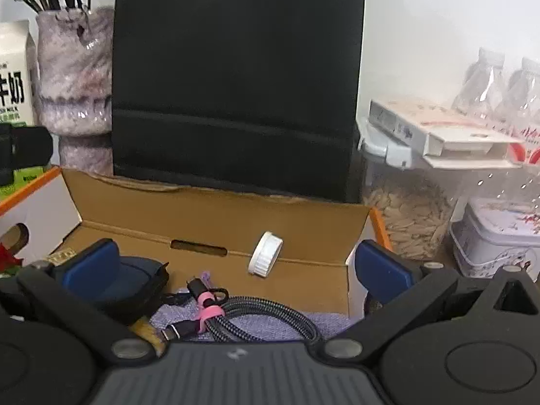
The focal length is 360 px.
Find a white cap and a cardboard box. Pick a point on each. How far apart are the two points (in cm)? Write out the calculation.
White cap: at (268, 248), depth ≈ 30.4 cm
Cardboard box: at (198, 230), depth ≈ 35.0 cm
Difference across the image ≈ 6.6 cm
Depth difference = 35.0 − 30.4 = 4.6 cm
Distance = √(difference across the image² + depth difference²) = √(6.6² + 4.6²) = 8.0 cm
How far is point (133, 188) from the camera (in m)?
0.347
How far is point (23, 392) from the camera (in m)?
0.038
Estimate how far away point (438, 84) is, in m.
0.376
